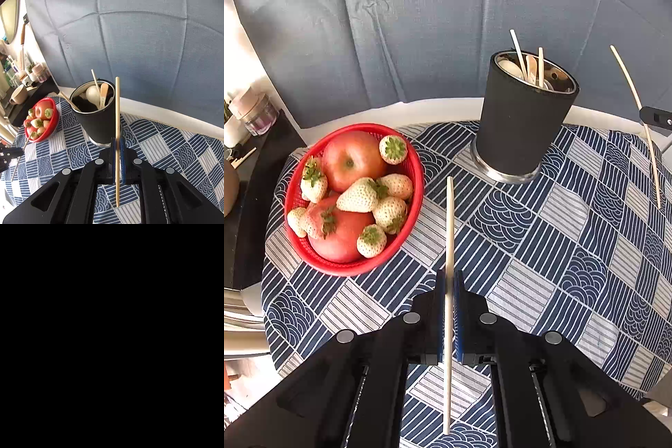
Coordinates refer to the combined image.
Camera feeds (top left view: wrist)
Looking at this photo, what's the depth of the blue backdrop near 168,51? A rough figure will do.
Answer:
roughly 0.20 m
Can you tell how far point 99,181 is from the camera? A rough figure will do.
Answer:
roughly 0.07 m
How far back from the lens is point 161,179? A rough figure will do.
Answer:
roughly 0.06 m
camera to point 139,38 distance pls
A rough figure will do.
Answer:
roughly 0.20 m
